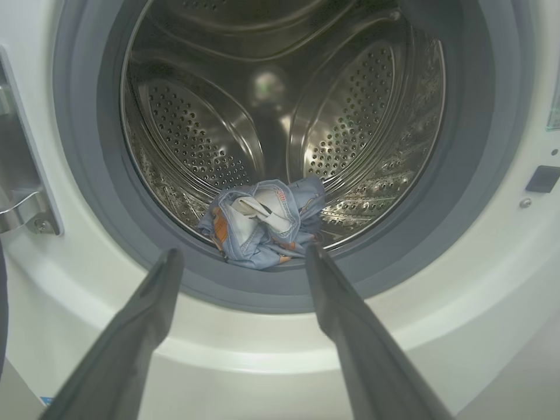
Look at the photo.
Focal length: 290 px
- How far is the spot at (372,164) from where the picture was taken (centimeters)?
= 56.5
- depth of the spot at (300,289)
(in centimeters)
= 29.4
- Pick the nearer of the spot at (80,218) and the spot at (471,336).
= spot at (80,218)
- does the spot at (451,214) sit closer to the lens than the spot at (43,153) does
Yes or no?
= No
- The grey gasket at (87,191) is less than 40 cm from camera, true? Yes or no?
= Yes
